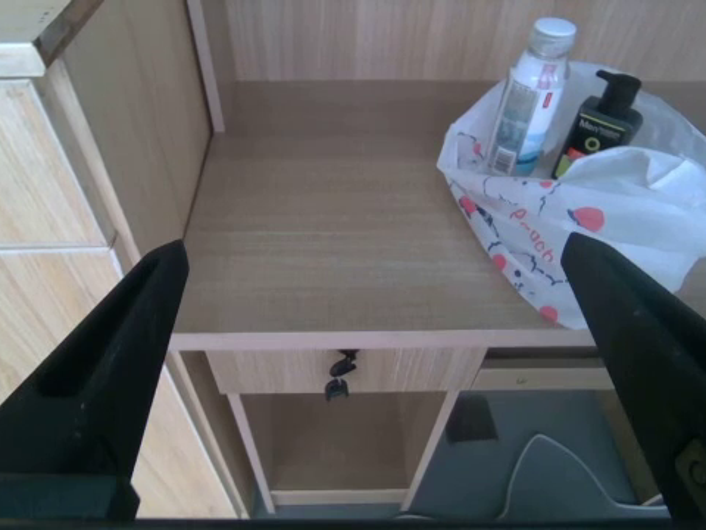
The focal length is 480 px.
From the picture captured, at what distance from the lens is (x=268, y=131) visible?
62.2 cm

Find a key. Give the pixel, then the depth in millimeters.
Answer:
(336, 386), 478 millimeters

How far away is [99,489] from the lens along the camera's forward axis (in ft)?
0.211

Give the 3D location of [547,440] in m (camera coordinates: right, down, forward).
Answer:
(0.425, 0.387, 1.077)

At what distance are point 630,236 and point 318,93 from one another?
1.471 feet

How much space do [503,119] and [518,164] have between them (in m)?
0.049

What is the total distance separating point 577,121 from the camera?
532mm

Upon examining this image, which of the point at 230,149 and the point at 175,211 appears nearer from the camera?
the point at 175,211

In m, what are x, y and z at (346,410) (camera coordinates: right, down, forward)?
(-0.015, 0.288, 0.950)

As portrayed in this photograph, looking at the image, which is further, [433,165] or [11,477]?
[433,165]

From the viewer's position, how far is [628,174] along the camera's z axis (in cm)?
42.6

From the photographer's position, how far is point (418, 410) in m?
0.768

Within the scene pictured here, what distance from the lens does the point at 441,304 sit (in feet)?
1.505

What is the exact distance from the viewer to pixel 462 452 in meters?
1.047

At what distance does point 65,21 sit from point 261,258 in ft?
0.865

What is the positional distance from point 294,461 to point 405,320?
1.840 feet

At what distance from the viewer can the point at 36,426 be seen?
0.236ft

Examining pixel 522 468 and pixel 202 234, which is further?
pixel 522 468
